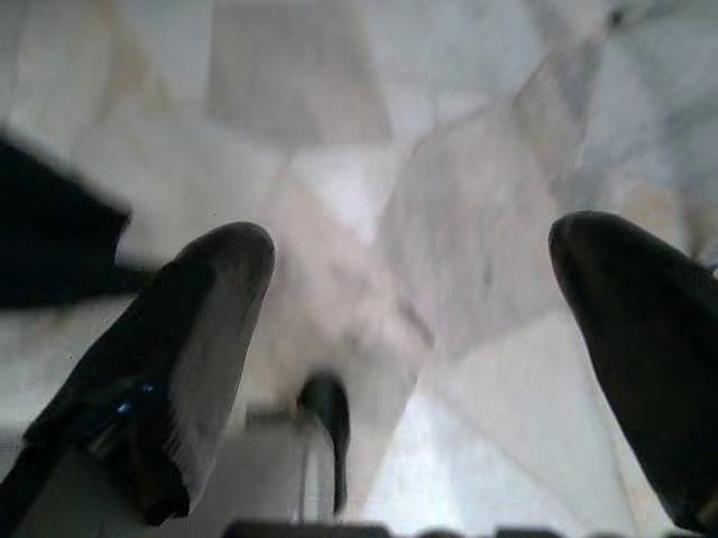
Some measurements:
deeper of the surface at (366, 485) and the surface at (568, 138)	The surface at (568, 138)
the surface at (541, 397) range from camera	0.638 m
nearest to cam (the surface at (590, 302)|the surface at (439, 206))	The surface at (590, 302)
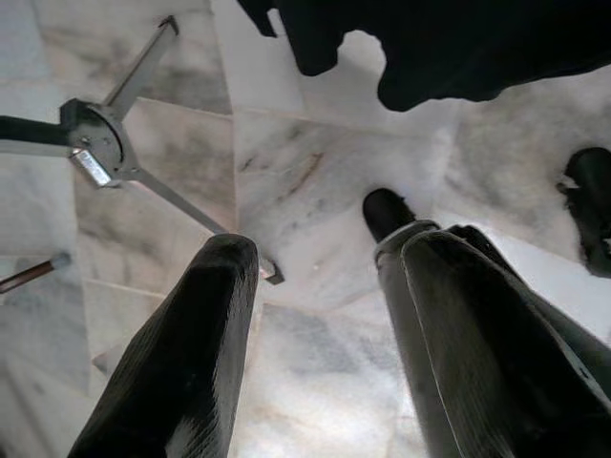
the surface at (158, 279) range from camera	0.734 m
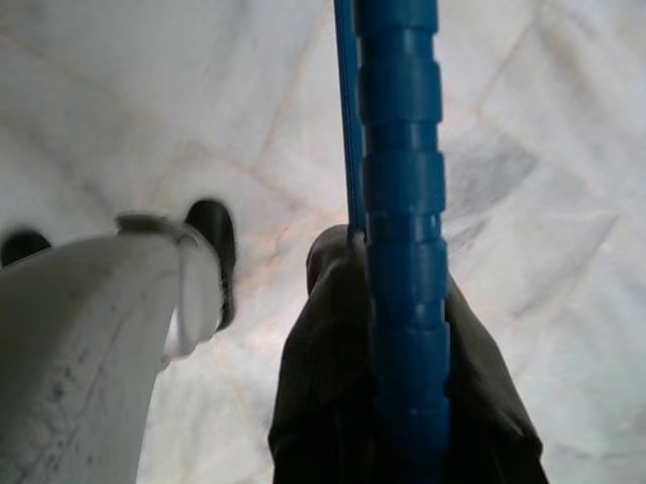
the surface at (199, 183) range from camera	0.588 m
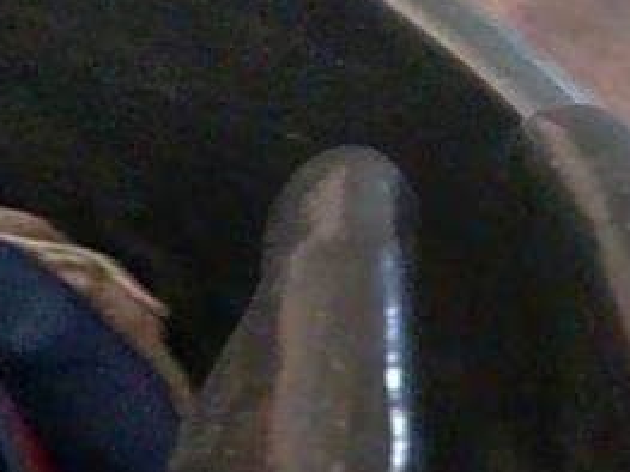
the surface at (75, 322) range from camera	0.197 m
